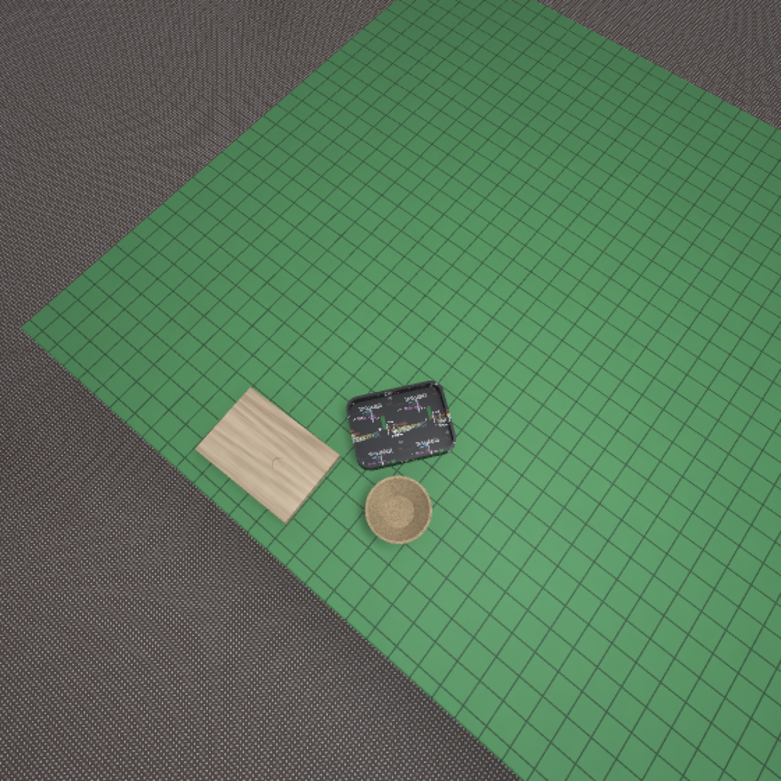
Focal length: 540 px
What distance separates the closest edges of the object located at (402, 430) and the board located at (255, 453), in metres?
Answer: 0.02m
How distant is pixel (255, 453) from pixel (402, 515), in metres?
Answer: 0.21m
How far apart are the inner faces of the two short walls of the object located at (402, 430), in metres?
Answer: 0.13m
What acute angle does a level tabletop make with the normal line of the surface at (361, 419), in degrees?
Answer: 90°
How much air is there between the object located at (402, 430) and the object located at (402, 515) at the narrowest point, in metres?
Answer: 0.02m
